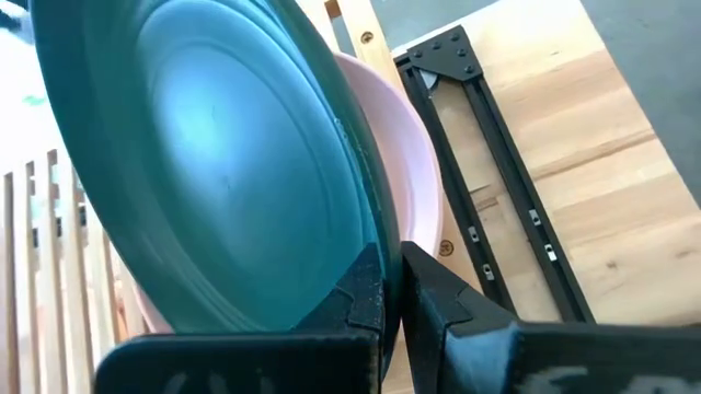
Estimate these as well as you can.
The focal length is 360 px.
Input: Please verify whether the lens is less than 0.1 m from point (x=69, y=275).
A. Yes
B. No
Output: B
Input: I'd like to know which is nearer the camera: point (x=99, y=248) or point (x=422, y=329).
A. point (x=422, y=329)
B. point (x=99, y=248)
Output: A
Input: Which one is more in the foreground, point (x=44, y=340) or point (x=506, y=147)?
A. point (x=44, y=340)
B. point (x=506, y=147)
Output: A
Input: Between point (x=506, y=147) and point (x=25, y=226), how far is it?
A. 0.433 m
B. 0.243 m
Output: A
Input: Depth of point (x=25, y=226) from the viewer?
A. 0.562 m
B. 0.295 m
C. 1.071 m
Output: B
Input: What depth does the camera see point (x=32, y=166) at?
A. 0.308 m
B. 0.203 m
Output: A
